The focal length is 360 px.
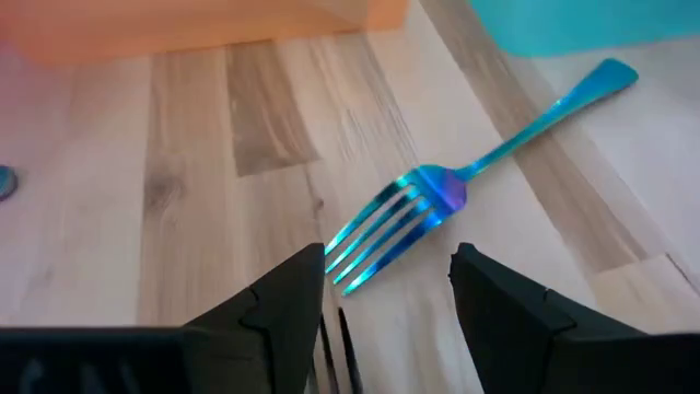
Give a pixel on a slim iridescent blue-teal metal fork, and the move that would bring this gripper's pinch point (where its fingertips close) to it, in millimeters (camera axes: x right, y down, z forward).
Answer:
[438,197], offset (22, -19, 28)

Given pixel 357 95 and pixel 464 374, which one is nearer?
pixel 464 374

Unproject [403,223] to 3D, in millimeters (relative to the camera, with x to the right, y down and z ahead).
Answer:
(19, 10, 136)

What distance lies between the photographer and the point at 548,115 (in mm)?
177

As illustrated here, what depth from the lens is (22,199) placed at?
0.163 meters

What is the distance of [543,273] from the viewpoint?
14.2 centimetres

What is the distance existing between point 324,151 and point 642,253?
0.146 m

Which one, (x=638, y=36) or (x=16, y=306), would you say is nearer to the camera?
(x=16, y=306)

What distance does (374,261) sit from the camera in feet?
0.459

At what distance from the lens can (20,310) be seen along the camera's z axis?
137 millimetres

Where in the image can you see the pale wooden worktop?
(154, 219)

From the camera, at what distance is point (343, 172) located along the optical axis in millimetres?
169

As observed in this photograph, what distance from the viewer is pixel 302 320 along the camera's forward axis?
0.079 metres

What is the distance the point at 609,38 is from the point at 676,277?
0.145 m

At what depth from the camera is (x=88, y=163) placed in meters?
0.173

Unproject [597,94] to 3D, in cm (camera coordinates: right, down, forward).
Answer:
(12.9, -5.5, 18.6)

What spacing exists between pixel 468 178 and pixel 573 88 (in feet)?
0.300

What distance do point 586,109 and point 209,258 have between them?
8.01 inches
